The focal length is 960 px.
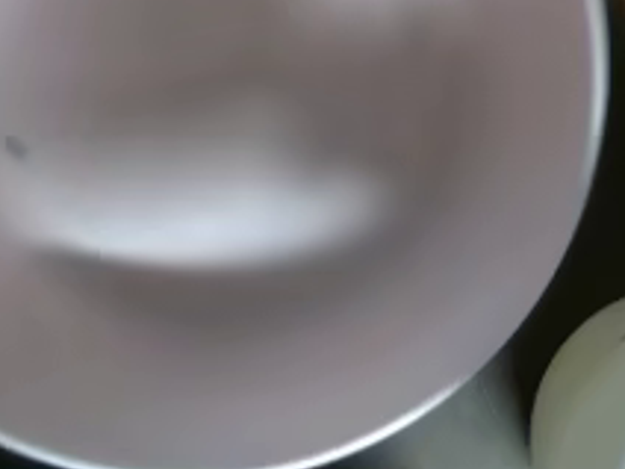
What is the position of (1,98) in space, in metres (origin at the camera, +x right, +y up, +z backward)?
(-0.057, 0.025, -0.193)

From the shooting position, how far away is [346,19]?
0.612ft

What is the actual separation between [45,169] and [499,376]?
3.79 inches

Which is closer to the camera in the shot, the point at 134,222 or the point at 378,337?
the point at 378,337

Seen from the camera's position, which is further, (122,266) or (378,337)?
(122,266)

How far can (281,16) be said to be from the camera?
0.187 m

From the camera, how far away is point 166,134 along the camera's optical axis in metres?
0.191

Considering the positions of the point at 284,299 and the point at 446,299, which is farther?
the point at 284,299

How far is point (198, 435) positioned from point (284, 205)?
54 millimetres

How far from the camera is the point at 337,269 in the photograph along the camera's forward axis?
0.188 m

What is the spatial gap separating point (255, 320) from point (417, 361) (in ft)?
0.131

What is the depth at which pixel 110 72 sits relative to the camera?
19.1cm

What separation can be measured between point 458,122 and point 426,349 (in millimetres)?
49

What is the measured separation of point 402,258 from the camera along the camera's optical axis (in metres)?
0.181

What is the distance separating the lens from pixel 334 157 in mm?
189

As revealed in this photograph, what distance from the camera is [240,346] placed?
0.179 meters

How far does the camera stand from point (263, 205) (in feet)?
0.626

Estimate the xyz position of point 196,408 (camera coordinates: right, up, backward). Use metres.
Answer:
(-0.018, -0.029, -0.161)

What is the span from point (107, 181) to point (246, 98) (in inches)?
1.21

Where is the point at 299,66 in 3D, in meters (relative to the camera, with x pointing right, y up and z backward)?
(-0.002, 0.032, -0.188)

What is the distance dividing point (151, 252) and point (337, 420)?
6.1 cm
